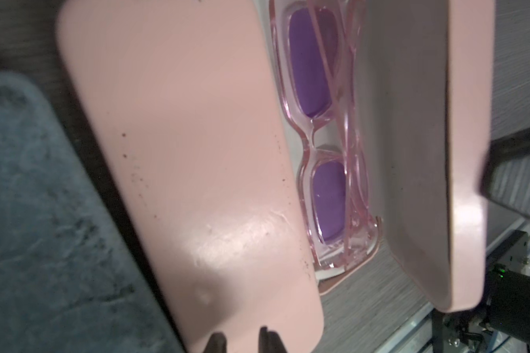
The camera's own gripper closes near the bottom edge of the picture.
[INFO] the closed pink case seen at (181, 155) lateral displacement from the jaws (centimetres; positive means right): -2
[INFO] TCP advance needed to reach the closed pink case seen at (181, 155) (centimetres): 2
[INFO] Hand cam up/down from the gripper axis for the closed pink case seen at (181, 155): up
